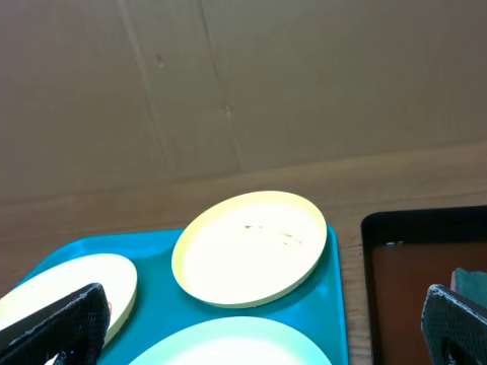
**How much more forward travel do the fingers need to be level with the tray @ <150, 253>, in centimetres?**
30.0

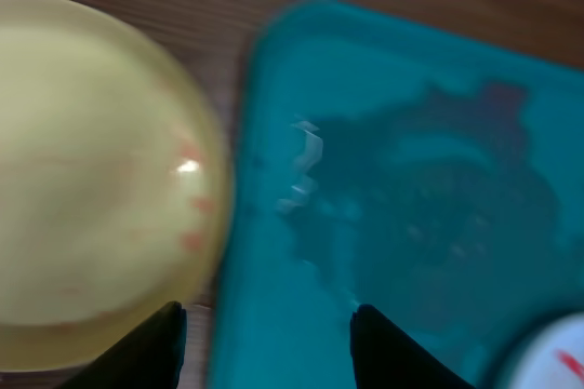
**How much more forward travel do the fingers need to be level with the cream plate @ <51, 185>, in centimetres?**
10.3

